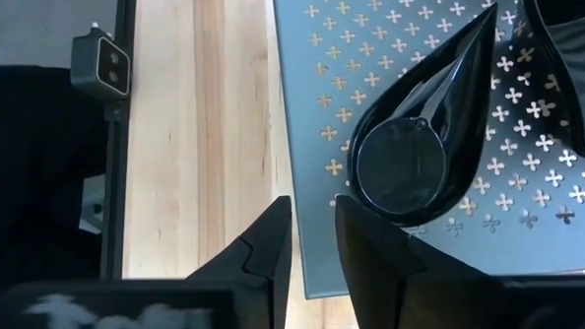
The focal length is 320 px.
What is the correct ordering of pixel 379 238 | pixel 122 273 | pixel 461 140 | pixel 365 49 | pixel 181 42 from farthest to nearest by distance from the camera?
pixel 181 42, pixel 122 273, pixel 365 49, pixel 461 140, pixel 379 238

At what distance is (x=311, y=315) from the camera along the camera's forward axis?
10.85 inches

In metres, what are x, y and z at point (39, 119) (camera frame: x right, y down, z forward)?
(-0.418, -0.074, 0.519)

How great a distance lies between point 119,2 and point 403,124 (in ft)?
1.123

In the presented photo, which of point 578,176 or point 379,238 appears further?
point 578,176

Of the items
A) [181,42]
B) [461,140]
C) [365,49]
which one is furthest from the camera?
[181,42]

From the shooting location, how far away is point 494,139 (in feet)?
0.474

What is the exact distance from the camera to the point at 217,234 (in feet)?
0.955

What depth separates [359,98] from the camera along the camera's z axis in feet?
0.492

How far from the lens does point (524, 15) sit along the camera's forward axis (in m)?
0.123

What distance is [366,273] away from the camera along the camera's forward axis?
0.256 ft

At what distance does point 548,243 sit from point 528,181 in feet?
0.088

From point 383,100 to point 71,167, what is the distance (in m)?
0.589

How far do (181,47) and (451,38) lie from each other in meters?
0.270

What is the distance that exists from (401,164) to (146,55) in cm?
29.3

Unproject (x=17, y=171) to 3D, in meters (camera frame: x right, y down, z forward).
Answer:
(-0.443, 0.012, 0.506)

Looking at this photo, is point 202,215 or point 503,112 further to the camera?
point 202,215

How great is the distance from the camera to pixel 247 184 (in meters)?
0.298

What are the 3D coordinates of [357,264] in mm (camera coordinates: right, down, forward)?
(17, 26, 84)

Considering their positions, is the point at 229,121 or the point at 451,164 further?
the point at 229,121

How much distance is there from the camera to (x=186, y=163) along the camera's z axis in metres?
0.304

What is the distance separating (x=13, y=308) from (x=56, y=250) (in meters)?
0.605

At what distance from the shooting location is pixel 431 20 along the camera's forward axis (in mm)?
155
